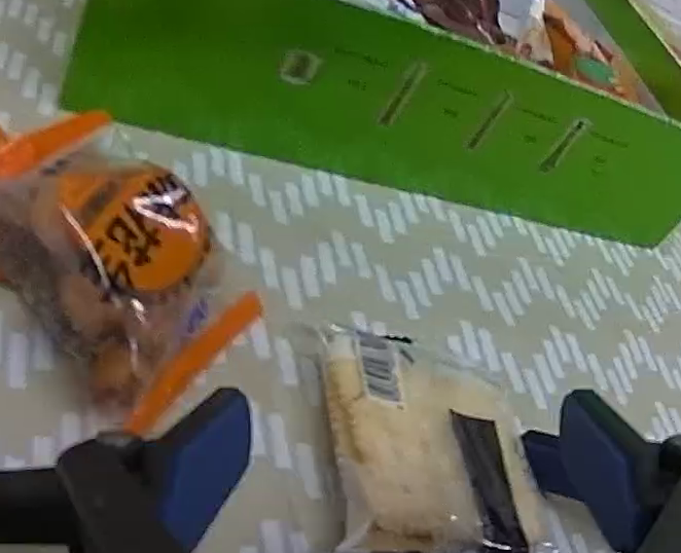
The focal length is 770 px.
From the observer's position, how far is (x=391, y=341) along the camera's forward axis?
8.40 inches

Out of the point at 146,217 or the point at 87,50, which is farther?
the point at 87,50

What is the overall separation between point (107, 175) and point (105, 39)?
75mm

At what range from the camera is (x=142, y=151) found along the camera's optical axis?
24.3 cm

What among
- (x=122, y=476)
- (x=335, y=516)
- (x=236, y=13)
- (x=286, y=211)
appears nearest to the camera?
(x=122, y=476)

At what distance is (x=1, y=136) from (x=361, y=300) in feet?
0.395

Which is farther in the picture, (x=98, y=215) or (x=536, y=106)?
(x=536, y=106)

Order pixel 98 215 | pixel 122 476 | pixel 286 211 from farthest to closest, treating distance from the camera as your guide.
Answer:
pixel 286 211
pixel 98 215
pixel 122 476

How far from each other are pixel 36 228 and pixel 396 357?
3.98 inches

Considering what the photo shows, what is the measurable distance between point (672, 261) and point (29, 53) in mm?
302

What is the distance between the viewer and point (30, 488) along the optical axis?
0.093 metres

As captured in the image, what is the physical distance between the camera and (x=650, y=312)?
31.1 centimetres

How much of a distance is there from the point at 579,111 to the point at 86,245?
7.46 inches

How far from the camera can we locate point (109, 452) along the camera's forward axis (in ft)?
0.325

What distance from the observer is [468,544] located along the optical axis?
172mm

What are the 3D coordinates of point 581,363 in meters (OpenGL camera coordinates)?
(0.088, -0.033, -0.270)

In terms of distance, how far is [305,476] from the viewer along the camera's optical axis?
0.630ft

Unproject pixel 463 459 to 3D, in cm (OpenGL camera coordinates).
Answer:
(3.1, -4.7, -19.1)

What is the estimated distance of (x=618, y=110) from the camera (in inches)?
10.72

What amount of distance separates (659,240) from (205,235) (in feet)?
0.797

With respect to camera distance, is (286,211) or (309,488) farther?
(286,211)

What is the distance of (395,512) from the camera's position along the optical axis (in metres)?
0.170

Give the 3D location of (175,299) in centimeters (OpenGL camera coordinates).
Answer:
(-3.8, -0.6, -17.6)
